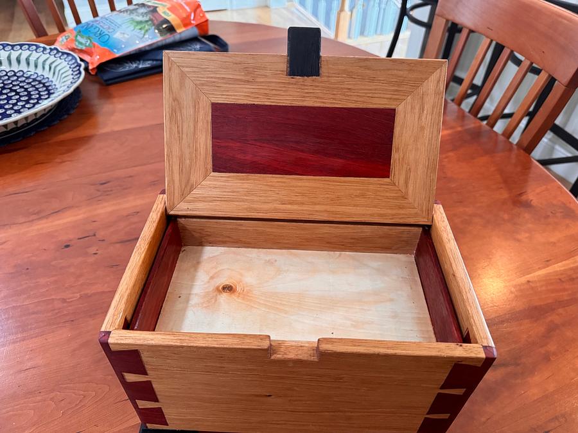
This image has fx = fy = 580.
Work out how long the open box lid is.
about 30.7 centimeters
Need to know how long the red wood accent strip at column 302, row 140 is before moving on.
about 20.4 centimeters
What is the true 3D distance from the red wood accent strip at column 302, row 140 to the open box lid at column 302, row 136?
about 0.4 centimeters
